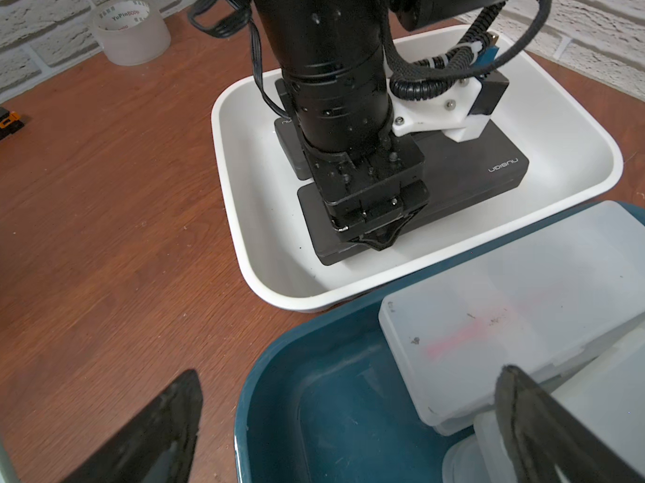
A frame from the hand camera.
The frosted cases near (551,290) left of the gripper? no
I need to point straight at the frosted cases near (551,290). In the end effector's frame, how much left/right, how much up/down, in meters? Move 0.127 m to the right and 0.047 m down.
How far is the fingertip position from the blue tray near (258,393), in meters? Roughly 0.141 m.
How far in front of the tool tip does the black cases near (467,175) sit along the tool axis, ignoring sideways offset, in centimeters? The black cases near (467,175) is 20.7 cm ahead.
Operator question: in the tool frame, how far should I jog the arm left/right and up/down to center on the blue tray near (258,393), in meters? The alignment correction needed for the blue tray near (258,393) in gripper coordinates is 0.062 m to the left and 0.105 m down.
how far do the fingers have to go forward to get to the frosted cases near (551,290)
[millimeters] That'd be 97 mm.
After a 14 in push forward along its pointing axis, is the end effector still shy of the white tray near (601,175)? no
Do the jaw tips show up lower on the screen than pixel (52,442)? No.
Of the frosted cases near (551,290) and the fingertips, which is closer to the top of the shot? The frosted cases near (551,290) is nearer the top of the shot than the fingertips.
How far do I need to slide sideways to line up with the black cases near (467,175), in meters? 0.102 m to the right, approximately.
